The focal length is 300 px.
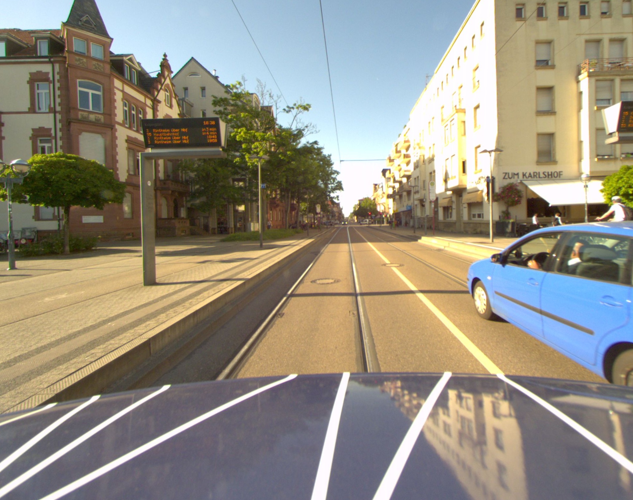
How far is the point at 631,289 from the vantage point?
198cm

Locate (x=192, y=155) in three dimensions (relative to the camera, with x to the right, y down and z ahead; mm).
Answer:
(-2523, -1972, 6360)

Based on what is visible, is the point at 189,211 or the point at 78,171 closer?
the point at 78,171

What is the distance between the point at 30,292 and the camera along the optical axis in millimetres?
8297

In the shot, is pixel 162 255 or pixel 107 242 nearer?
pixel 162 255

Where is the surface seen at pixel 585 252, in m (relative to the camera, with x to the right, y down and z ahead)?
(2.45, 0.03, 2.49)

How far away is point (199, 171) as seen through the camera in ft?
103

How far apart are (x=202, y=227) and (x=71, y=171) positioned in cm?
2355

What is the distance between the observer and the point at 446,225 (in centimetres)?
3107

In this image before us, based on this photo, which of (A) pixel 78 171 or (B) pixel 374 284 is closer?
(B) pixel 374 284

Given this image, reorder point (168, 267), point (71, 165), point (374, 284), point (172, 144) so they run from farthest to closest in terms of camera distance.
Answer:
point (71, 165) > point (168, 267) > point (374, 284) > point (172, 144)

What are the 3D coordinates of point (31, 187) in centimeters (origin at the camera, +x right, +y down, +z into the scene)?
(-1277, -292, 1480)

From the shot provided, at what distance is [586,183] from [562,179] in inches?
56.2

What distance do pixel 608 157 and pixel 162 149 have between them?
84.6 ft

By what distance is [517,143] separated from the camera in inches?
753

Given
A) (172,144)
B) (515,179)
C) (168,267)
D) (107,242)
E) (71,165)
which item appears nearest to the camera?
(172,144)

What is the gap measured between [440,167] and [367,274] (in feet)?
93.7

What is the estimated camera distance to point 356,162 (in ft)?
62.9

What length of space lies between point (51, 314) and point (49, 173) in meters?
13.1

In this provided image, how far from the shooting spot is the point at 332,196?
61.7 meters

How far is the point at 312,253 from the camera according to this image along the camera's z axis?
50.1 ft

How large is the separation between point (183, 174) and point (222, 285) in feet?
104

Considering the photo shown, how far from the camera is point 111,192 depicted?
55.4 ft
